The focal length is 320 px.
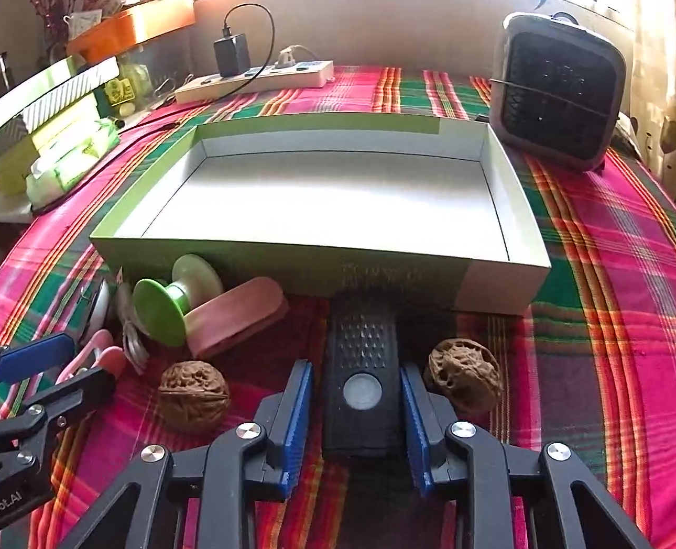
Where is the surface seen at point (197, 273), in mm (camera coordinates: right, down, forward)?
(-62, -1, 133)

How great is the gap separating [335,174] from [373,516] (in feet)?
0.667

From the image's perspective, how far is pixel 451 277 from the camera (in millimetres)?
123

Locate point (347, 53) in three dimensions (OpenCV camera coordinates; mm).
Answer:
(12, -412, 499)

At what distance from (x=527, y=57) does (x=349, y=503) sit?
30.5cm

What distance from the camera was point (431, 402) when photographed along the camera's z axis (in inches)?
3.39

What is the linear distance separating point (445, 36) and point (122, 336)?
0.613m

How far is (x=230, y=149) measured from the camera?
25.3 centimetres

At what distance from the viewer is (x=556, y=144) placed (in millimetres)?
212

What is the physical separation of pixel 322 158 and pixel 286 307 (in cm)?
13.9

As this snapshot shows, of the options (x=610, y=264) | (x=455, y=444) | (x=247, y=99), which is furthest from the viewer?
(x=247, y=99)

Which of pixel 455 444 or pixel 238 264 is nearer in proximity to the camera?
pixel 455 444

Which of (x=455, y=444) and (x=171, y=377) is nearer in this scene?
(x=455, y=444)

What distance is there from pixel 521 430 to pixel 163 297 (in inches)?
5.95

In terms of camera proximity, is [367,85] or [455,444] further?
[367,85]

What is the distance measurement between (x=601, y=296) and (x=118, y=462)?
263mm

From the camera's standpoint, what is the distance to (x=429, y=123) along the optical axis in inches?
8.25

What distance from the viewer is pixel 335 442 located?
0.089 m

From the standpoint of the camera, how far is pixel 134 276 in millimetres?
161

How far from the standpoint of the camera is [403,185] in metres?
0.206

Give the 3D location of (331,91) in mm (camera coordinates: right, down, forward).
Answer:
(-10, -236, 368)

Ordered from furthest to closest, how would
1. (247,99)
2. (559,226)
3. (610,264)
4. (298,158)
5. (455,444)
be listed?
1. (247,99)
2. (298,158)
3. (559,226)
4. (610,264)
5. (455,444)

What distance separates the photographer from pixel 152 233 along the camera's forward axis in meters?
0.197
